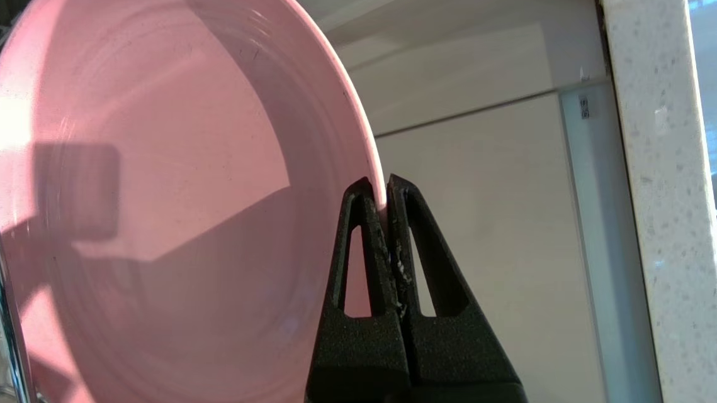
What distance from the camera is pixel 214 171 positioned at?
195 mm

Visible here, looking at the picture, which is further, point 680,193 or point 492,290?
point 492,290

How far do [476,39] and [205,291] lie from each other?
0.28 metres

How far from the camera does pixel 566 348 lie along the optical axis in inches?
12.92

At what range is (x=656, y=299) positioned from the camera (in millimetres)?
266

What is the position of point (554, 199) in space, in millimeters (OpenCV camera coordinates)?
(150, -1, 314)

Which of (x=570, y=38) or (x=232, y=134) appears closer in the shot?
(x=232, y=134)

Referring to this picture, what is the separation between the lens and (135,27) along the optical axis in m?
0.19

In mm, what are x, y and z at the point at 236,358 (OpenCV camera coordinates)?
(-59, 76, 195)

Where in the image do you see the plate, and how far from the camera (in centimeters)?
(158, 218), 20.9 centimeters

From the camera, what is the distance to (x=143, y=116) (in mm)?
203

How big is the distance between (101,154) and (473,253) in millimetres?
285

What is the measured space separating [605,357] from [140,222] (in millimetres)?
331

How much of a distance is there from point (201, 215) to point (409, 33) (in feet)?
0.82

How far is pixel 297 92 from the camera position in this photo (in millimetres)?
164

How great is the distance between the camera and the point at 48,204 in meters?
0.21

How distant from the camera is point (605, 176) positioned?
0.29 meters

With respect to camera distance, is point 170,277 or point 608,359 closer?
point 170,277
